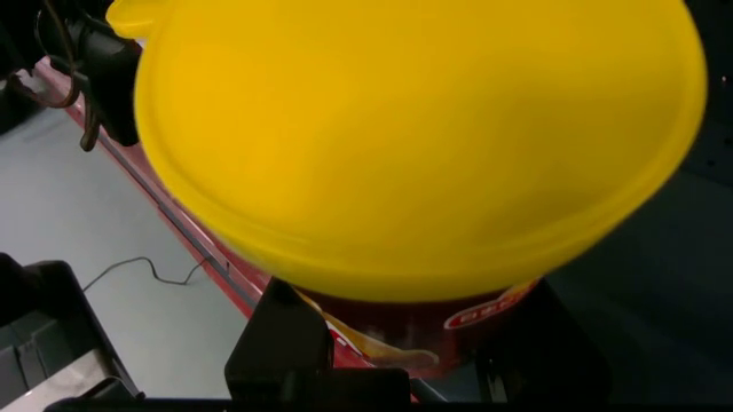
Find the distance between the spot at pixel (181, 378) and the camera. 1182 mm.
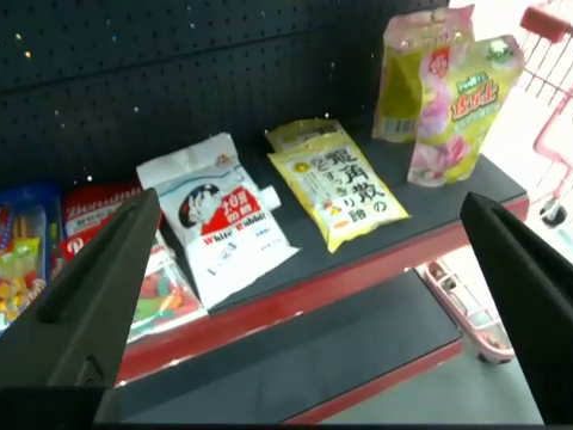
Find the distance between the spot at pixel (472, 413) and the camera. 843 mm.
